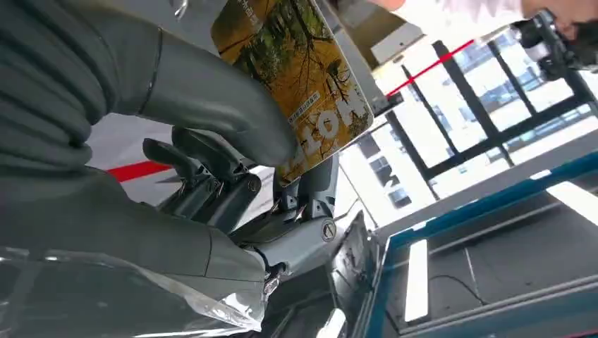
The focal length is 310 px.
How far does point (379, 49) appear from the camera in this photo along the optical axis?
2314 millimetres

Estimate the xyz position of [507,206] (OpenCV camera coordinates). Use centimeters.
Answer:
(236.8, 40.8, 345.2)

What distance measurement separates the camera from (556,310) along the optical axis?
176.4 cm

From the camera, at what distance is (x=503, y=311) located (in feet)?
6.19

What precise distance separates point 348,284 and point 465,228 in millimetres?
1788

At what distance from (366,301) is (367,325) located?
375 millimetres

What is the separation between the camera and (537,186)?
3.31 metres

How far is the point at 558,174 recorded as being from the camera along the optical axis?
3208mm

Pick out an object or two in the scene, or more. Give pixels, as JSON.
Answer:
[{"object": "card", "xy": [296, 77]}]

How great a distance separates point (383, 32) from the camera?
8.038ft

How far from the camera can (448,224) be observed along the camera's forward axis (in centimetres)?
371.9

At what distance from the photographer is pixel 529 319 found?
182.7 centimetres

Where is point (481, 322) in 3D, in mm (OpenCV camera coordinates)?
(1174, 981, 1955)
